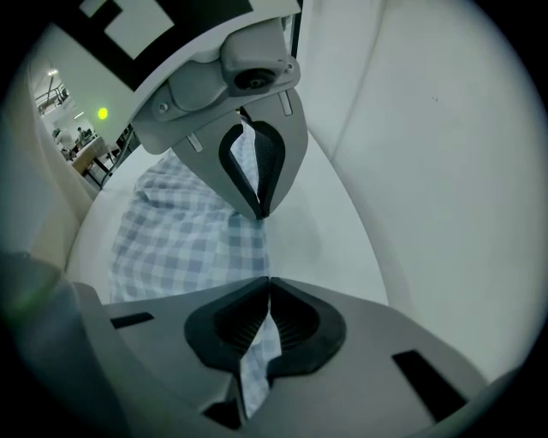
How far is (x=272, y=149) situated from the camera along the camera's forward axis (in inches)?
3.75

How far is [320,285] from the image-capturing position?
0.428 feet

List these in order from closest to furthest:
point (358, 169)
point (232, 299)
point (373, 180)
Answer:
point (232, 299) → point (373, 180) → point (358, 169)

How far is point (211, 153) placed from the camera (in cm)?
7.4

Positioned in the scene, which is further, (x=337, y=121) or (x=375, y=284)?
(x=337, y=121)

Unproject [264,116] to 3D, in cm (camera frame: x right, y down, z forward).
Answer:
(-0.5, -6.1, 6.8)

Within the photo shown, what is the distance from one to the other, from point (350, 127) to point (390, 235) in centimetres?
26.1

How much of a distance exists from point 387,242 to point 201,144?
321mm

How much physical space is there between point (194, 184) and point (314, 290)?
0.21 m

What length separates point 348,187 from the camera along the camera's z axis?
30.1 cm

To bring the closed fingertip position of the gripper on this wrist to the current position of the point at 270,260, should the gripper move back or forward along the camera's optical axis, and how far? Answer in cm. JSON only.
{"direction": "forward", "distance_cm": 3.6}

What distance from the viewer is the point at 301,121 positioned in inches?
2.97

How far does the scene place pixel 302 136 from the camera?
0.273ft

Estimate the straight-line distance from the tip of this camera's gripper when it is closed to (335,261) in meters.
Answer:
0.10

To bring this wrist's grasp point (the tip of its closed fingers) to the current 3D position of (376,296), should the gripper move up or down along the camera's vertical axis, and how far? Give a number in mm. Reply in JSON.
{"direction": "down", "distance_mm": 50}

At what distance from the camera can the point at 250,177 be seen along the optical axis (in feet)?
0.70

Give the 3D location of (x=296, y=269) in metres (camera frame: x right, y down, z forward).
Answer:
(0.029, 0.061, 0.140)

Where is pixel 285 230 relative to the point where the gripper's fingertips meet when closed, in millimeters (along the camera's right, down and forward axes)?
(25, -34, 60)

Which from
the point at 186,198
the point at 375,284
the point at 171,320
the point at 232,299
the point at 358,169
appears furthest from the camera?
the point at 358,169

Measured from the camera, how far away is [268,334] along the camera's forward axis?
114 mm

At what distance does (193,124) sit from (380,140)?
298 mm

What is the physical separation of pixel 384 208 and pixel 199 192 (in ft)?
1.09

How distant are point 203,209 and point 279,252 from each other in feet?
0.39

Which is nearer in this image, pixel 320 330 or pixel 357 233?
pixel 320 330

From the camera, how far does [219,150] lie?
2.97 inches

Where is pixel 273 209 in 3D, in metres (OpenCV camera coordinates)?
(0.002, -0.007, 0.127)

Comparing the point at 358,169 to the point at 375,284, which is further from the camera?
the point at 358,169
